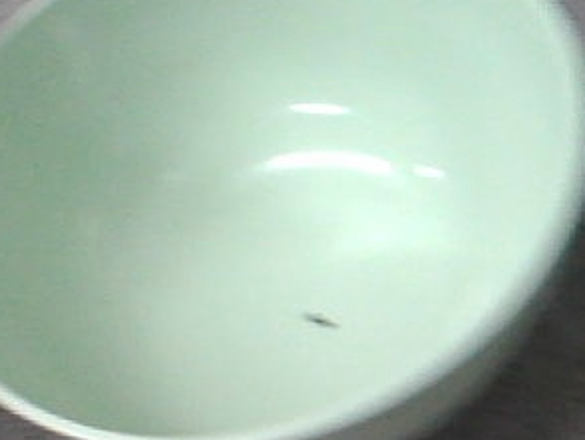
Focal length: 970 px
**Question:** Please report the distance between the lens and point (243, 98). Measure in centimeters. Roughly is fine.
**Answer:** 36 centimeters.

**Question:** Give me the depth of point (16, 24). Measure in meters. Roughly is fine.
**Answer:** 0.32 meters.

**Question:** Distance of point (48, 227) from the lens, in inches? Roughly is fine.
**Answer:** 13 inches.

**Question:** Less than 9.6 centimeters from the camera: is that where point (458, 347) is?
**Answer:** Nope.

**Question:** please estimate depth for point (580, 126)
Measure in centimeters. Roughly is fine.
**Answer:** 24 centimeters.

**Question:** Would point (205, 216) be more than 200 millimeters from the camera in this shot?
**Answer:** Yep.

